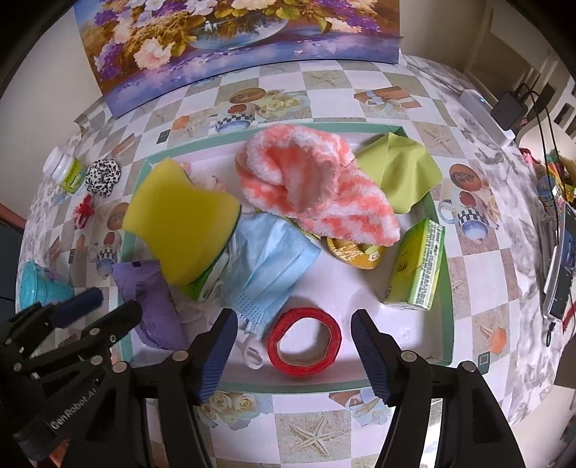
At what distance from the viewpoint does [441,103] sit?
0.230 meters

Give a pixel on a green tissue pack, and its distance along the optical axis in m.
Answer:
(417,266), 0.130 m

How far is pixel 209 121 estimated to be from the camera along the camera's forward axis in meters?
0.248

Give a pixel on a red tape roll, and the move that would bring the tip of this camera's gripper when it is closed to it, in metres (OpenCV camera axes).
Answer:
(305, 340), offset (0.010, 0.034, 0.041)

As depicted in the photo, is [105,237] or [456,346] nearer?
[456,346]

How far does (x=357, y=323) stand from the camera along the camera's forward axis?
0.103 m

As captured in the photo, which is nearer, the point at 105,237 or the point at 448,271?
the point at 448,271

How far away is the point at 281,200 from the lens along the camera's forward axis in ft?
0.516

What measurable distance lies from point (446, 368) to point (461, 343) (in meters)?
0.142

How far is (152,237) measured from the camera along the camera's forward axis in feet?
0.476

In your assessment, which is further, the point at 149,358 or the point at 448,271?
the point at 149,358

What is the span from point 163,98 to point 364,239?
431 millimetres

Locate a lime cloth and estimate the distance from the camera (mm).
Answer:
(400, 172), 169 mm

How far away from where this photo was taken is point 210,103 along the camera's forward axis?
0.851 ft

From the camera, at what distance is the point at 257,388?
0.144m

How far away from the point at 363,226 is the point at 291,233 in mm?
58

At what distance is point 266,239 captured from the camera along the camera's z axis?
0.170 metres

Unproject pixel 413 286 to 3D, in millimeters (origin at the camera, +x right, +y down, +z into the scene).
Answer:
(79, 22, 127)

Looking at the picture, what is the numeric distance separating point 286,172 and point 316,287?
0.095 meters

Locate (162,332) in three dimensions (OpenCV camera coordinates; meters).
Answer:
(-0.108, 0.066, 0.154)
